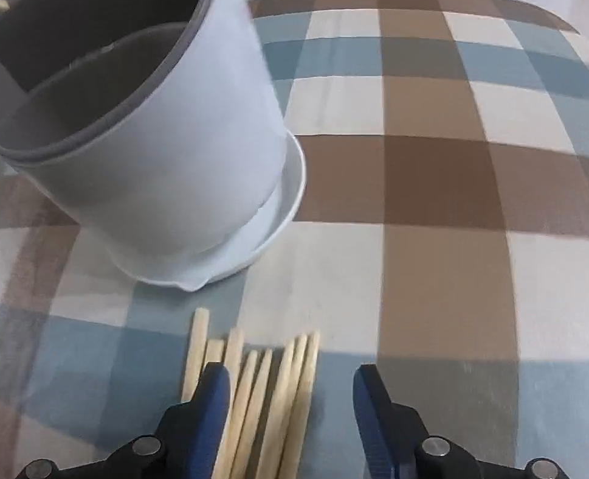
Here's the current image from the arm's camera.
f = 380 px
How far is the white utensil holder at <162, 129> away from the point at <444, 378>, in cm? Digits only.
13.7

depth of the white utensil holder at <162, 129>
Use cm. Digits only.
10.1

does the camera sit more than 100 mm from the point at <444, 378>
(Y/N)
Y

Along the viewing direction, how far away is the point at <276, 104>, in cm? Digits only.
15.9

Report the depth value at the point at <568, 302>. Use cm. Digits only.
14.0

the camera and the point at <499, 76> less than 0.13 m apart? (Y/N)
N

